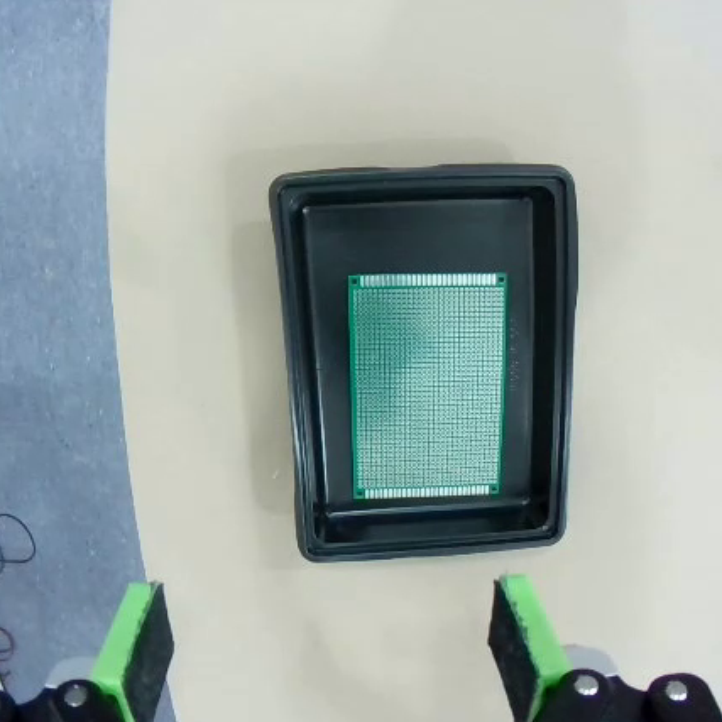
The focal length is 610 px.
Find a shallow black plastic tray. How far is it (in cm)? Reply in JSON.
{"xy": [504, 218], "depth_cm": 28.3}
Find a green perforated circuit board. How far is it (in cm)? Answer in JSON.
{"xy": [425, 330], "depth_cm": 30.1}
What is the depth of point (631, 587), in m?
0.346
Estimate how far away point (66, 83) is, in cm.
102.5
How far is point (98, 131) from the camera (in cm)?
105.8
